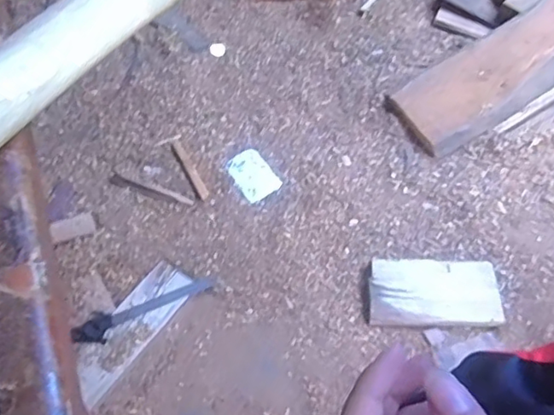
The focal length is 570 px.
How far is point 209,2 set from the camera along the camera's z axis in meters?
1.605

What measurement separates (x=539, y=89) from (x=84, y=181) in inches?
43.86

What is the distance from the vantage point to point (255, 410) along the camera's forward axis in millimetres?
1060

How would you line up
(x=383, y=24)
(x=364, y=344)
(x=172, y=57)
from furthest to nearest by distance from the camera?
(x=383, y=24), (x=172, y=57), (x=364, y=344)

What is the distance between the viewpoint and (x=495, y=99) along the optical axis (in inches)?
53.38

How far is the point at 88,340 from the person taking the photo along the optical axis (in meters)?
1.044

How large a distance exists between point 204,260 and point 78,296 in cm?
25.9

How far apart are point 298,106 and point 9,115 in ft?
4.030

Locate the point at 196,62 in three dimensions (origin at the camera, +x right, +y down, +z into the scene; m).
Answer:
(-0.211, -0.380, 1.453)

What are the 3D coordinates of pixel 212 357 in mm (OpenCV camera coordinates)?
(-124, 286, 1099)

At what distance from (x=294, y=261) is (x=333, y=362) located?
0.218 meters

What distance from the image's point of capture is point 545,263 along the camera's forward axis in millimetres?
1262

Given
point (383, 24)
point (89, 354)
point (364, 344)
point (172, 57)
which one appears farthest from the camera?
point (383, 24)

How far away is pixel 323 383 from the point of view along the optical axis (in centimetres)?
108.9

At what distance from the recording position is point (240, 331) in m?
1.125

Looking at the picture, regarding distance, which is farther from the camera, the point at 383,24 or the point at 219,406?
the point at 383,24

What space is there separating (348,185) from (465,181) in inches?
10.95

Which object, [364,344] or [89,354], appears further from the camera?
[364,344]

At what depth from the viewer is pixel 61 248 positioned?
116.7cm

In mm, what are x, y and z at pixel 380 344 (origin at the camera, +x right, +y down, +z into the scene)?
(201, 268, 1138)

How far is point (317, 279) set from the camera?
118.6 cm

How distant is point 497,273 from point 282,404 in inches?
20.66

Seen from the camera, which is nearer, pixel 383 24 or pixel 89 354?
pixel 89 354
